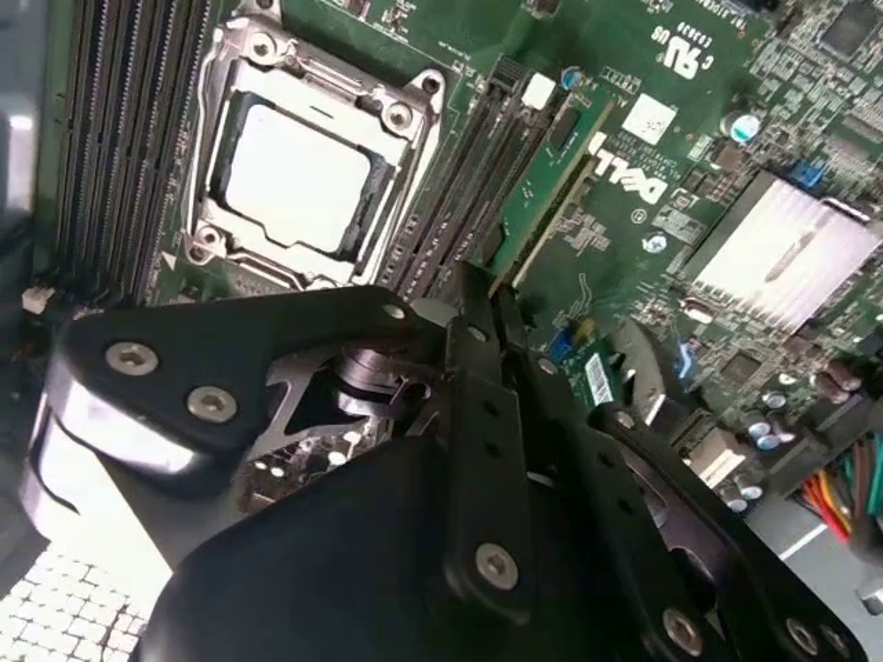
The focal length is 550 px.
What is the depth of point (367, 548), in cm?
6.8
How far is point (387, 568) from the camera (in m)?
0.067
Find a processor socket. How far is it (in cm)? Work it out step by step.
Pixel: (311, 162)
Endpoints: (276, 280), (332, 56)
Size in the image = sqrt((332 - 276)^2 + (280 - 56)^2) = 231 px
Real size: about 8.2 cm
Distance = focal length * real size / size in the image = 550 * 8.2 / 231 = 19.5 cm
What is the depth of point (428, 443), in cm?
9.1
